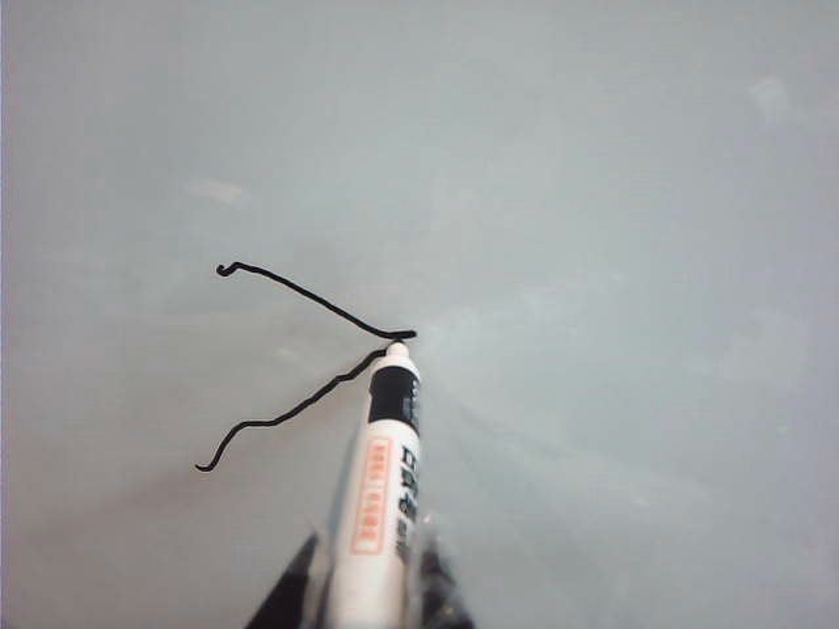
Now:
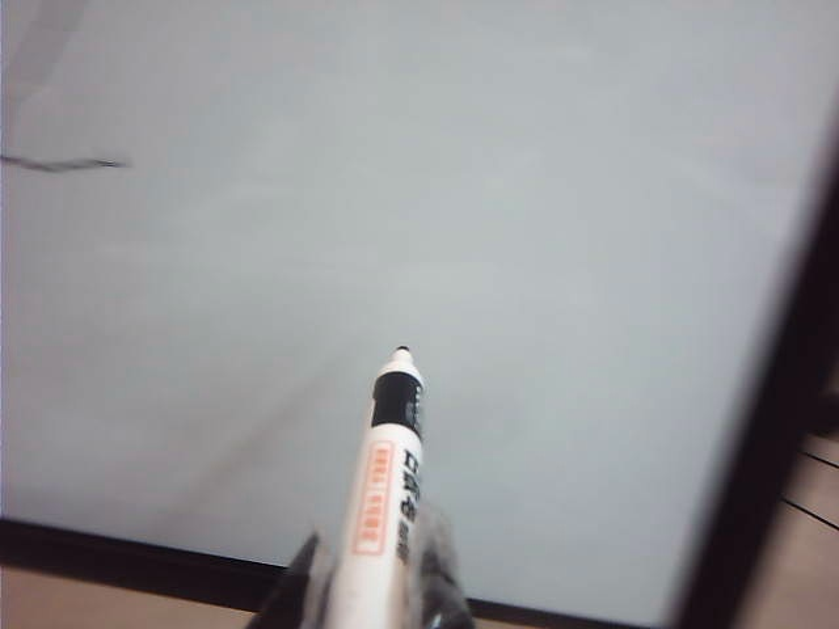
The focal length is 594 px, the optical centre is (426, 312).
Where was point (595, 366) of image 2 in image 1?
out of view
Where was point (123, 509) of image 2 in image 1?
out of view
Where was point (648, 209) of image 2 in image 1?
out of view
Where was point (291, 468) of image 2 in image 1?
out of view
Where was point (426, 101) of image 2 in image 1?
out of view
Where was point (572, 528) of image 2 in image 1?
out of view
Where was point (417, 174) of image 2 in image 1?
out of view
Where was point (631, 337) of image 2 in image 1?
out of view
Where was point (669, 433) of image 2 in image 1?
out of view
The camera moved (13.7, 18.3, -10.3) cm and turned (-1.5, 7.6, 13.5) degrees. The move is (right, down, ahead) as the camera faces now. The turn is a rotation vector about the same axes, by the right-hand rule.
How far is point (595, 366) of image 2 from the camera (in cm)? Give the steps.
In image 1: out of view, so can't triangulate
Estimated depth: about 31.7 cm
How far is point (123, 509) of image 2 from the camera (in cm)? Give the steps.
In image 1: out of view, so can't triangulate
Estimated depth: about 41.0 cm
